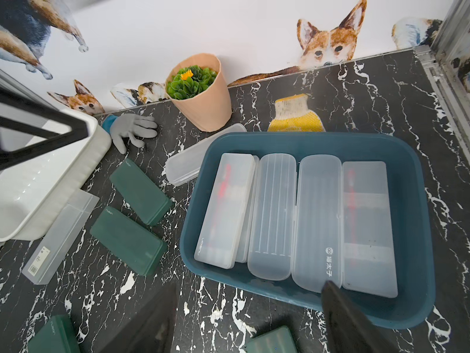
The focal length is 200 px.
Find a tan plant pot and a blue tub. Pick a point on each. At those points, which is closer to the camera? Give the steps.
Tan plant pot: pixel (207, 109), depth: about 44.1 cm
Blue tub: pixel (397, 313), depth: about 24.3 cm
Comparison: 24.3 < 44.1
Closer: blue tub
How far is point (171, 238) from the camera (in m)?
0.425
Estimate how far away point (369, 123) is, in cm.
41.0
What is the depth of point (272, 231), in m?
0.347
